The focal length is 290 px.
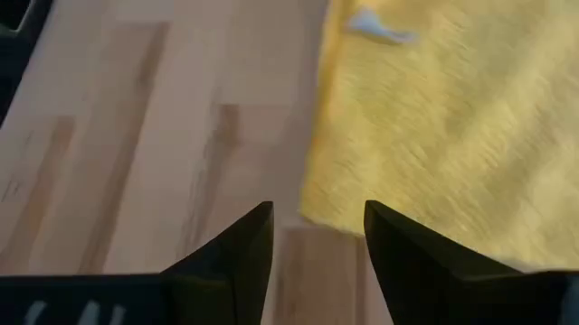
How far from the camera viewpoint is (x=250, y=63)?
6.67 inches

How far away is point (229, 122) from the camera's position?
16.1 centimetres

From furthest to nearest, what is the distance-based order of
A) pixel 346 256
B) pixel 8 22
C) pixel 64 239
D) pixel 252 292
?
1. pixel 8 22
2. pixel 64 239
3. pixel 346 256
4. pixel 252 292

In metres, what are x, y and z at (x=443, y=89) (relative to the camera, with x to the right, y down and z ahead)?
(0.076, -0.038, 0.149)

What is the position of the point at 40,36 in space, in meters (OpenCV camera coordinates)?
(-0.173, -0.087, 0.197)

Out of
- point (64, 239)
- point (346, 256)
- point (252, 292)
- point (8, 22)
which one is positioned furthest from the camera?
point (8, 22)

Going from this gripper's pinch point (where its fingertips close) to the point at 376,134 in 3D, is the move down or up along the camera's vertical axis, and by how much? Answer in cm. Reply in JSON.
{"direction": "up", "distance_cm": 3.3}

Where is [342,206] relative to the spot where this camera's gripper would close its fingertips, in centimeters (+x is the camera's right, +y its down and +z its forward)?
(1.2, 0.2, 3.0)

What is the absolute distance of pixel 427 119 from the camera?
0.146 m

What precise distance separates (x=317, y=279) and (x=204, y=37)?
0.153 metres

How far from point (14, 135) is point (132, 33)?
0.313 feet

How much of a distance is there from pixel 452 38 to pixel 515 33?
31 mm

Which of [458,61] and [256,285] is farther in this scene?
[458,61]

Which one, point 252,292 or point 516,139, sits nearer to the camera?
point 252,292

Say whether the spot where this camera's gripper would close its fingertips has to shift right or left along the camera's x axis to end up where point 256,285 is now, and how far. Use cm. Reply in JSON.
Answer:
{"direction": "left", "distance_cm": 2.0}

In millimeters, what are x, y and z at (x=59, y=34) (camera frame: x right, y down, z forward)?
(-159, -88, 196)

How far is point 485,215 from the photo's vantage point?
0.426 feet

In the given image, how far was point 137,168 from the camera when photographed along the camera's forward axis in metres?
0.160

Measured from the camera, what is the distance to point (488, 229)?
128mm

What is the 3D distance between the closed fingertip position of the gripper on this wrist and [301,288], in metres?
0.045

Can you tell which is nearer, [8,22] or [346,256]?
[346,256]

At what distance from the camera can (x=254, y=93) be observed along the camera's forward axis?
16.3 centimetres

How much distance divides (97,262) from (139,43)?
0.132m

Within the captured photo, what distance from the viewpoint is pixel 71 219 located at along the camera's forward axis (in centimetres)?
15.7

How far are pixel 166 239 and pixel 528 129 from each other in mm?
184

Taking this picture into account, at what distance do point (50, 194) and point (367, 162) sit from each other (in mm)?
175

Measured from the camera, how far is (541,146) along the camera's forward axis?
0.135 metres
